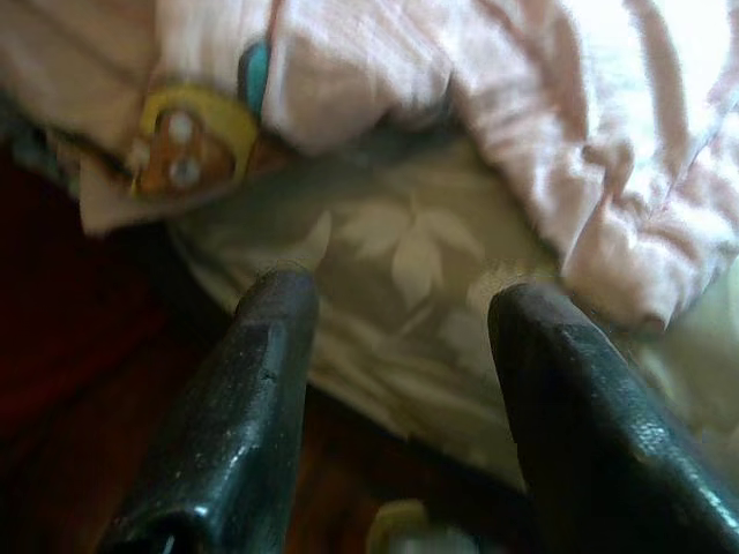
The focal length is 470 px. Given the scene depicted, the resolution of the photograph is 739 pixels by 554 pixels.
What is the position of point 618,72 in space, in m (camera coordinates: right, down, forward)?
(0.140, -0.117, 0.262)

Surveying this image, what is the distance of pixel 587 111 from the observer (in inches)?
9.77

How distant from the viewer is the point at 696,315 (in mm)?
249

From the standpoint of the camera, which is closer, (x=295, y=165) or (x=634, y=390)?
(x=634, y=390)

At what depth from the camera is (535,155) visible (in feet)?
0.795

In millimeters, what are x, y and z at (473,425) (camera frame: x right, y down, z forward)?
(79, 114, 361)

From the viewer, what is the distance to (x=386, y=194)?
0.883 ft

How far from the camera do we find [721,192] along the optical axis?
257mm

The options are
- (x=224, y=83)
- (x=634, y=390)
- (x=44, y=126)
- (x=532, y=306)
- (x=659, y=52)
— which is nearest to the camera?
(x=634, y=390)

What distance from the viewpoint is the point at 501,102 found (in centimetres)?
24.3

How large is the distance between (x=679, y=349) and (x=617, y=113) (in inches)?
5.23

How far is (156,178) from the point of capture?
0.217 meters

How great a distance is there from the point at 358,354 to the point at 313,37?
0.218 meters

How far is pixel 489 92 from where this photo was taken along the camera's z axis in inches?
9.49

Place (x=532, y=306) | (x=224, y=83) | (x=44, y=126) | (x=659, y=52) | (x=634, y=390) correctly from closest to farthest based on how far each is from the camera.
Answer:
(x=634, y=390)
(x=532, y=306)
(x=224, y=83)
(x=44, y=126)
(x=659, y=52)

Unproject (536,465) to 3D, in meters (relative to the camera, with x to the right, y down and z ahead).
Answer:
(0.028, 0.032, 0.079)

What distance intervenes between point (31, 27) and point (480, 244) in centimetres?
25.4

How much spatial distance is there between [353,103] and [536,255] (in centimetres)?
12.7

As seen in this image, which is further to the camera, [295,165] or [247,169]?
[295,165]

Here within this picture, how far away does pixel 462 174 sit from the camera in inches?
10.30

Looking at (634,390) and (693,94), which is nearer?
(634,390)

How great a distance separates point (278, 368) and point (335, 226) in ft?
0.722

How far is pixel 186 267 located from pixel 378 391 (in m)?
0.208
